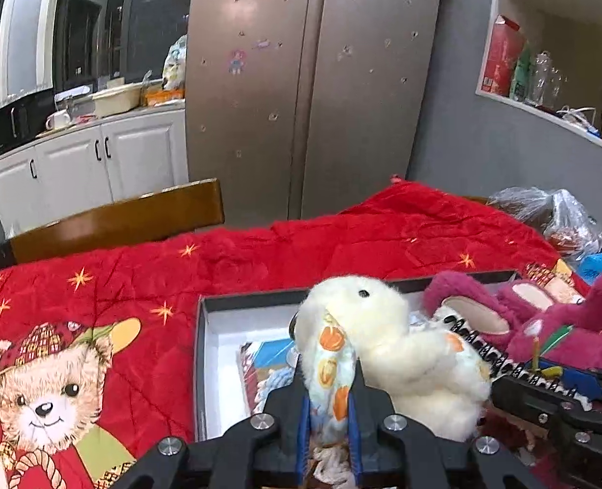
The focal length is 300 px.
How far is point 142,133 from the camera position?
124.3cm

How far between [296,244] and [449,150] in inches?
38.48

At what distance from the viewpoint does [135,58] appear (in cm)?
133.2

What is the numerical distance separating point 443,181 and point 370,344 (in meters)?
1.16

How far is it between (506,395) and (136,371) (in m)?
0.24

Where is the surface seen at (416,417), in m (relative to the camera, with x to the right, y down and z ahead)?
(0.046, 0.069, 0.100)

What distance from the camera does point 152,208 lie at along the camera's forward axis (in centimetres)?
42.7

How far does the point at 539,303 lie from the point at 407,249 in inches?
6.77

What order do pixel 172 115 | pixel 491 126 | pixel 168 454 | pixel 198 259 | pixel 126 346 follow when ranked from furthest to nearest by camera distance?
pixel 172 115
pixel 491 126
pixel 198 259
pixel 126 346
pixel 168 454

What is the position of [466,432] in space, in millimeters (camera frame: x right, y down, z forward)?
(71, 80, 97)

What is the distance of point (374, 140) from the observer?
1.12 meters

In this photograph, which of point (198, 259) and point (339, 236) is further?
point (339, 236)

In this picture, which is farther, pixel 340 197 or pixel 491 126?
pixel 340 197

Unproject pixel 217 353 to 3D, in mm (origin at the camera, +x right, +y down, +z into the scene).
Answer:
(-62, 77, 200)

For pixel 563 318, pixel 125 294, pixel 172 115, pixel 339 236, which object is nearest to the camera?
pixel 563 318

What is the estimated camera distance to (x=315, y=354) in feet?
0.33

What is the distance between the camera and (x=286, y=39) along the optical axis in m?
0.84

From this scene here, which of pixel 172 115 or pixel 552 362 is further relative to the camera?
pixel 172 115

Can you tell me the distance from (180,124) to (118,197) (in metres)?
0.50

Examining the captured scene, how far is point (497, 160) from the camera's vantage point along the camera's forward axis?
81.6 centimetres

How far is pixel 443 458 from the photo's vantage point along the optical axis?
0.187ft

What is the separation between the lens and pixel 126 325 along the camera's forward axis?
0.731ft

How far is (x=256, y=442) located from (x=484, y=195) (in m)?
1.07
